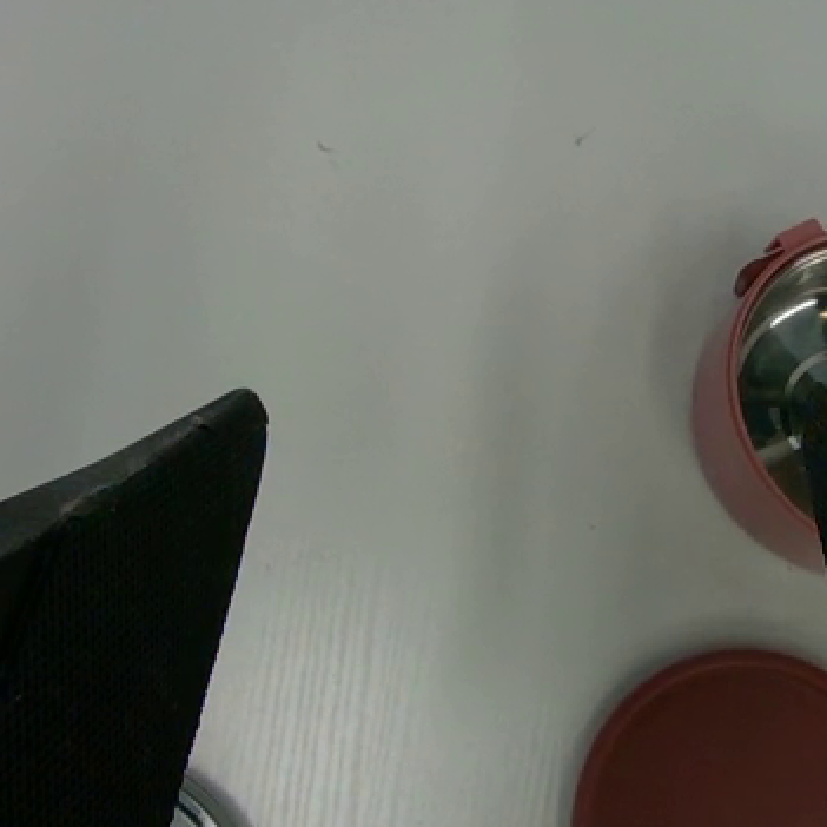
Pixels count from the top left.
left or right the lid at pixel (738, 752): Right
distance camera to the lid at pixel (738, 752): 37.6 centimeters
